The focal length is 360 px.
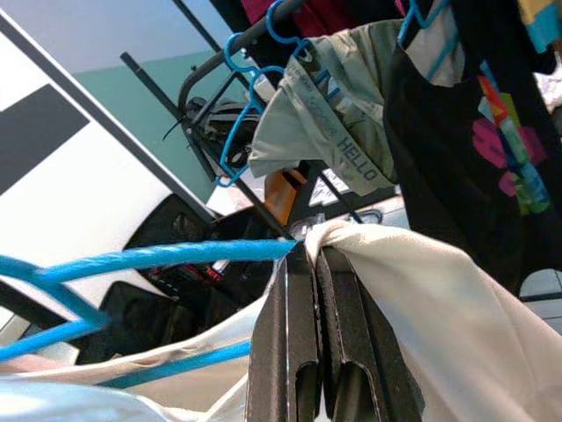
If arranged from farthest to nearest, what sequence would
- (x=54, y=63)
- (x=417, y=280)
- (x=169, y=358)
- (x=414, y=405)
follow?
(x=54, y=63)
(x=169, y=358)
(x=417, y=280)
(x=414, y=405)

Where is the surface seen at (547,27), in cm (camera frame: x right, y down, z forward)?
(34.6, -23.0, 46.0)

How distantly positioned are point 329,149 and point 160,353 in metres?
0.47

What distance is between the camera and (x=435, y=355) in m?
0.11

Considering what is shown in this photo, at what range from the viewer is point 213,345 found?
0.14m

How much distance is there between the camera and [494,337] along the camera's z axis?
0.11 meters

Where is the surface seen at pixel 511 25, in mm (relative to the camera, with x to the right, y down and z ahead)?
(309, -241, 473)

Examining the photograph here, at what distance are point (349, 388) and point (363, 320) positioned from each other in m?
0.01

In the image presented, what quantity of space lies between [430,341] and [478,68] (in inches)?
19.41

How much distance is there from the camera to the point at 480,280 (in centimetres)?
10.8

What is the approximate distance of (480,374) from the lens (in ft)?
0.37

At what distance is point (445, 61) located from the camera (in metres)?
0.47

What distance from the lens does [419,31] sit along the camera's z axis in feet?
1.45

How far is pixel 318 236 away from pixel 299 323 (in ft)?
0.10

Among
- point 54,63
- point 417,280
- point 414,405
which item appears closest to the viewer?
point 414,405

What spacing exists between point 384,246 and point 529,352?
63 mm

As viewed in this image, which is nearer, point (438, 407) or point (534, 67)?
point (438, 407)

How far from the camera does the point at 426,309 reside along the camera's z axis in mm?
110

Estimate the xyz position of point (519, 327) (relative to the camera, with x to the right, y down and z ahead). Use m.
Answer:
(0.078, 0.039, 0.116)

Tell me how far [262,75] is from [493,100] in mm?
350

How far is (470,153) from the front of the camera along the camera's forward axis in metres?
0.52

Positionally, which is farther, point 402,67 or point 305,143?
point 305,143

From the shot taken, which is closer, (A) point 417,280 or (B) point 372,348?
(B) point 372,348
